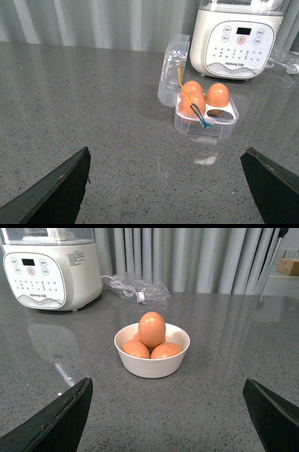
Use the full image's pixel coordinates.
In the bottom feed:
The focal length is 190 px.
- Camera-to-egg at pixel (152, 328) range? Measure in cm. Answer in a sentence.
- Its depth is about 27.9cm.
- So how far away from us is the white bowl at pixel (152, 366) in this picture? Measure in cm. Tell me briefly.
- Approximately 25.9cm.
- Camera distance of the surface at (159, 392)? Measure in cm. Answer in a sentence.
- I'd estimate 26.1cm.
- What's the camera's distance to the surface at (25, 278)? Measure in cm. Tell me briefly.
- Depth: 44.6cm.
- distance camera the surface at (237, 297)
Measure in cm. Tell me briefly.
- Estimated at 65.6cm.
